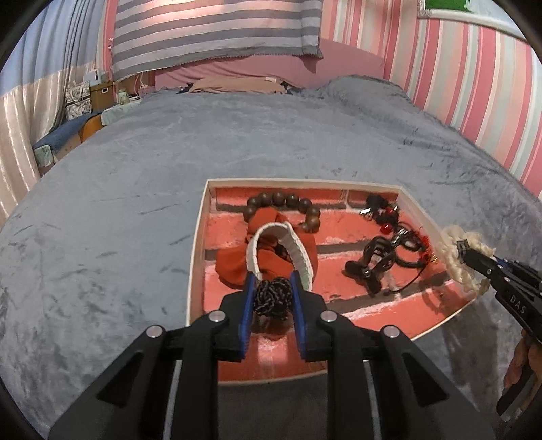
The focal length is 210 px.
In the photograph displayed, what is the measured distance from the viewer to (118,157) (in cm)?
38.3

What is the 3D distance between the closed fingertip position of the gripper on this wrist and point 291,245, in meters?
0.063

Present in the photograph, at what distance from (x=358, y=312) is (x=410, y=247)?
0.148m

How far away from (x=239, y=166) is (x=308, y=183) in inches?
5.72

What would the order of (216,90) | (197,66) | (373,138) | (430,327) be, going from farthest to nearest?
(197,66), (216,90), (373,138), (430,327)

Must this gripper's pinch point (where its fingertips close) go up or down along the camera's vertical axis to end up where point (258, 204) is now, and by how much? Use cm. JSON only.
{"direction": "up", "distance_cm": 5.8}

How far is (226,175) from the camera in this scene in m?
0.347

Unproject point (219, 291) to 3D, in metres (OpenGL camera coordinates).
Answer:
(-0.050, -0.066, -0.184)

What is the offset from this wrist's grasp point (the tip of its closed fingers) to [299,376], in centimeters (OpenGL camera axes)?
(1.8, -6.4, 2.5)

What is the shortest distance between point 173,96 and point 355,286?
1.323 m

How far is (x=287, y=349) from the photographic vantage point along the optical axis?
150 millimetres

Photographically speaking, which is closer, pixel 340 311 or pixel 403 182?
pixel 340 311

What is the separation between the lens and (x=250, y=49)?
120.3 centimetres

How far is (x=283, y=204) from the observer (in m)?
0.294

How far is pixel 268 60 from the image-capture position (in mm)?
1286

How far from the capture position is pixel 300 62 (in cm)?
131.9

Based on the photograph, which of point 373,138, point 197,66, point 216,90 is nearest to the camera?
point 373,138

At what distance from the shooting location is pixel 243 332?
0.069 metres

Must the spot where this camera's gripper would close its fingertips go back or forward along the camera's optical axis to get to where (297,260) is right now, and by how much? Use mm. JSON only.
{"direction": "forward", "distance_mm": 56}

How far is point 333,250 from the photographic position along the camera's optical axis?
0.789 ft

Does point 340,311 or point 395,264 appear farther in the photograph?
point 395,264

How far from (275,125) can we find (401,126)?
0.544m

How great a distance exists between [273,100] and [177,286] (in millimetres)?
1053

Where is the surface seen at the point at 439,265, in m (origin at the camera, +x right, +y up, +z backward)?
(0.250, -0.065, -0.233)

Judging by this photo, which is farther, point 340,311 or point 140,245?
point 140,245

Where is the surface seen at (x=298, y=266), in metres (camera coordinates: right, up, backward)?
(0.024, -0.041, -0.186)

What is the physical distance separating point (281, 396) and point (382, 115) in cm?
105.3
